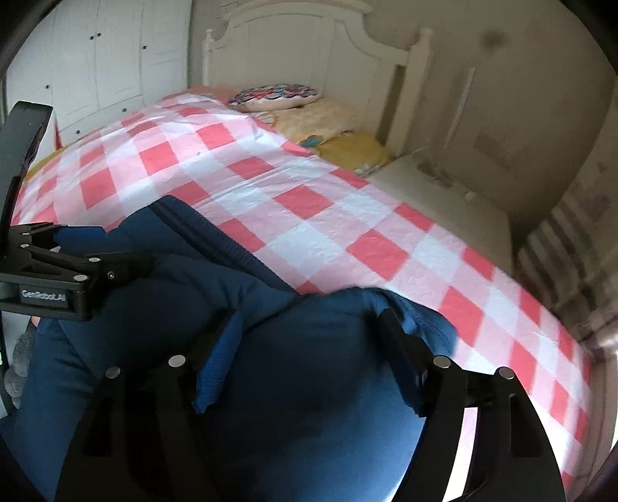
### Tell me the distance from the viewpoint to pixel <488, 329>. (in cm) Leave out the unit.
19.6

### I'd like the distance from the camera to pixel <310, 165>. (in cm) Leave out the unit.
35.8

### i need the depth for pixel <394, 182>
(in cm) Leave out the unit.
66.5

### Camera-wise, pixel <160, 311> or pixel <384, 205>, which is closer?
pixel <160, 311>

